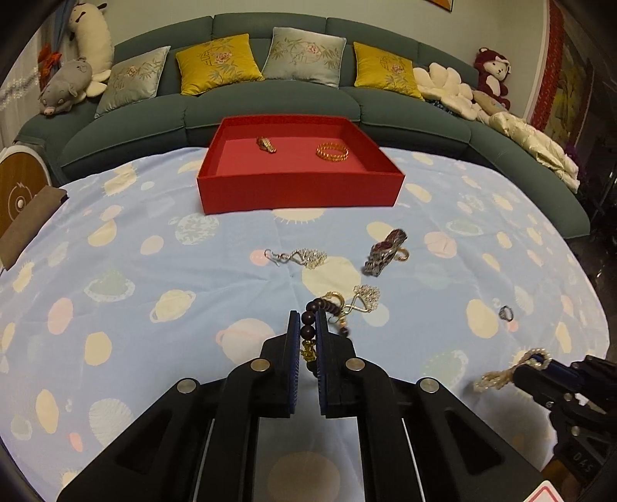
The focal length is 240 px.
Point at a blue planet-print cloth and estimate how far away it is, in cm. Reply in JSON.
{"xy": [134, 293], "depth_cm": 18.1}
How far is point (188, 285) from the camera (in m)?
0.195
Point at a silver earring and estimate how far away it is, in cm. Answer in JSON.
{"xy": [309, 258], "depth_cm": 22.9}
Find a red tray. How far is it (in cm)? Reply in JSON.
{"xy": [238, 177], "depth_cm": 22.9}
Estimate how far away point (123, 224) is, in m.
0.237
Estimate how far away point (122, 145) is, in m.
0.659
